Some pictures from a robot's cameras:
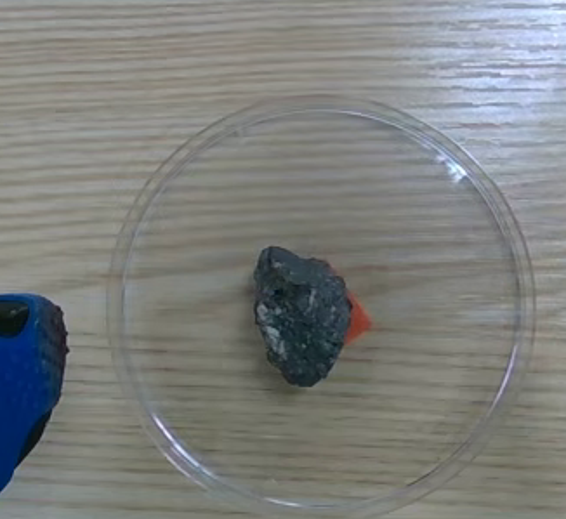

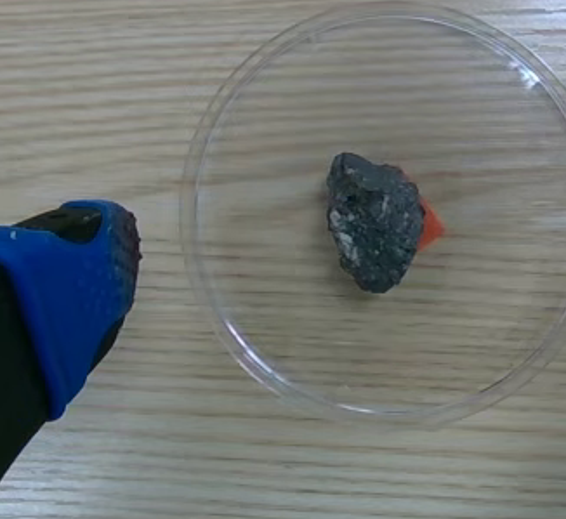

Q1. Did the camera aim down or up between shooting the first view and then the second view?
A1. Down.

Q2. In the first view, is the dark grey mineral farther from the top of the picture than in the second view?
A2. Yes.

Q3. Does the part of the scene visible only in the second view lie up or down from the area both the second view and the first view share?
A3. Down.

